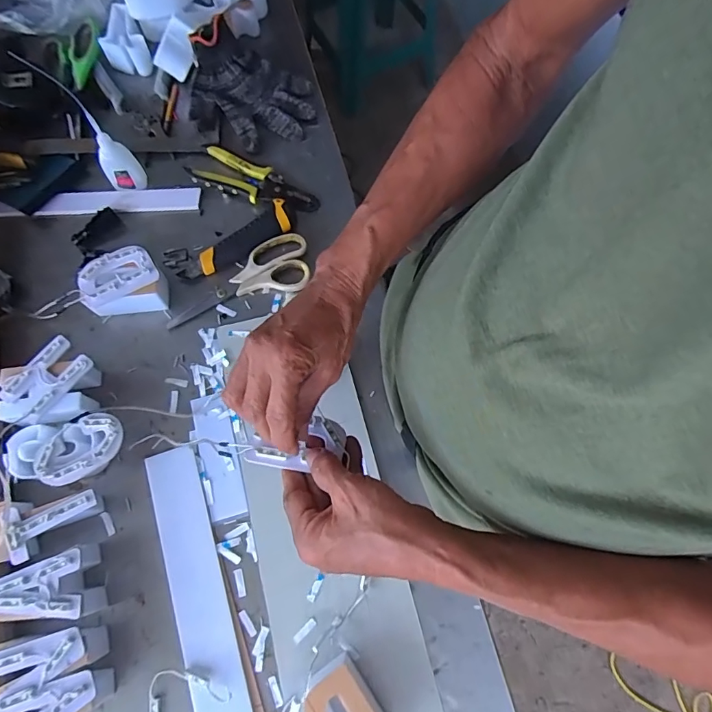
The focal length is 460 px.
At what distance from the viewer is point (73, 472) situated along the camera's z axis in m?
0.442

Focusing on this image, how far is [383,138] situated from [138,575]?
5.012ft

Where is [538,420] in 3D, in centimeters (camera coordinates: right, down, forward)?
(10.5, 3.7, 26.5)

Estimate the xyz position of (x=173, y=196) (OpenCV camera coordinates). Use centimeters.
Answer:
(-23.8, -20.7, 59.7)

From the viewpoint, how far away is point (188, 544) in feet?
1.506

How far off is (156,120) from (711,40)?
65.2 centimetres

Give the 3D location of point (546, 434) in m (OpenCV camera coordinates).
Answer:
(0.110, 0.045, 0.265)

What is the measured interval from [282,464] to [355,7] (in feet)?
5.383

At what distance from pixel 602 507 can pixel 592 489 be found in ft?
0.036

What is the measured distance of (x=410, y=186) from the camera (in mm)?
356

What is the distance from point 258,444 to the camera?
385 millimetres

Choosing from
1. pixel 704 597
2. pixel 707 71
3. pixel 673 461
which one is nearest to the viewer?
pixel 707 71

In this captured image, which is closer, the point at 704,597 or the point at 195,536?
the point at 704,597

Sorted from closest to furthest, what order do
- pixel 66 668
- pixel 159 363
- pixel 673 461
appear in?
pixel 673 461 → pixel 66 668 → pixel 159 363

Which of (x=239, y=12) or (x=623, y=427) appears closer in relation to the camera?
(x=623, y=427)

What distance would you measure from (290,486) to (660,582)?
251 mm

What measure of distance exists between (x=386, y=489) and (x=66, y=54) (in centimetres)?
75.0

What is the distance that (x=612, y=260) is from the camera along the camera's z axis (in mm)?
218

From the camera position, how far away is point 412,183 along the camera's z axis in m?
0.356

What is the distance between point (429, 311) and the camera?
335mm

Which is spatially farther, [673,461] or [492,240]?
[492,240]

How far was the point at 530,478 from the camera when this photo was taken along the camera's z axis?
278mm

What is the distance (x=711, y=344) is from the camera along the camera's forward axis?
0.177 metres
